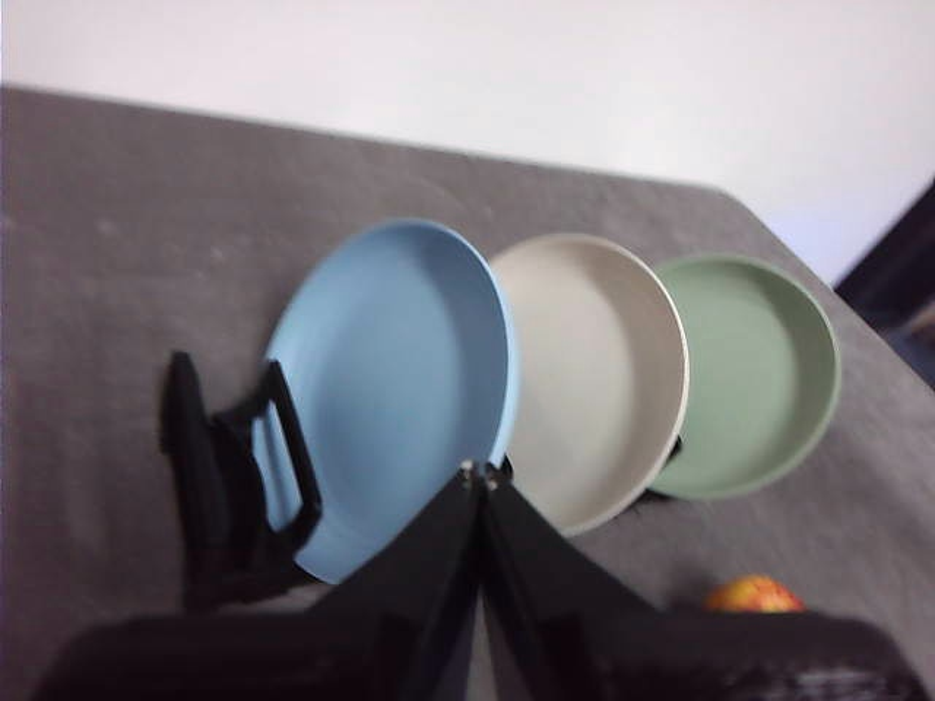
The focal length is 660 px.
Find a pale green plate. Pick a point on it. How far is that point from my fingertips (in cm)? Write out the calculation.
Where the fingertips would meet: at (478, 485), depth ≈ 13.3 cm
Pale green plate: at (764, 361), depth ≈ 52.2 cm
Ahead = object depth − fingertip depth = 52.2 − 13.3 = 38.9 cm
Right of the fingertips ≈ 22.5 cm
Down from the fingertips ≈ -1.9 cm
Straight-line distance = √(ahead² + right² + down²) = √(38.9² + 22.5² + (-1.9)²) = 45.0 cm
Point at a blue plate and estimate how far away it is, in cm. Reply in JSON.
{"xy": [395, 343], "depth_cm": 39.7}
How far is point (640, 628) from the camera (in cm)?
5.6
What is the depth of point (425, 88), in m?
0.786
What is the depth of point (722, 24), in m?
0.886
